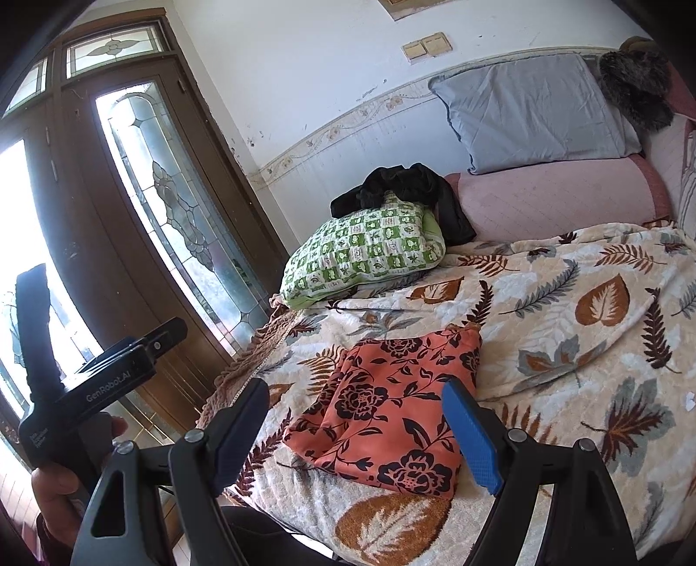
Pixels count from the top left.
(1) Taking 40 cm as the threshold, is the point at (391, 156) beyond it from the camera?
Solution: Yep
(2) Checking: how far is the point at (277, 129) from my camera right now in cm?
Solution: Approx. 105.2 cm
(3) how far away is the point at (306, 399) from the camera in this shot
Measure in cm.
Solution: Approx. 49.8 cm
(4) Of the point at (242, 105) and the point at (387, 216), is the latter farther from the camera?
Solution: Nope
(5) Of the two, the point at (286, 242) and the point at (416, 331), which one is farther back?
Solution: The point at (286, 242)
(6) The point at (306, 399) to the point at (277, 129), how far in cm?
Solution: Approx. 121.3 cm
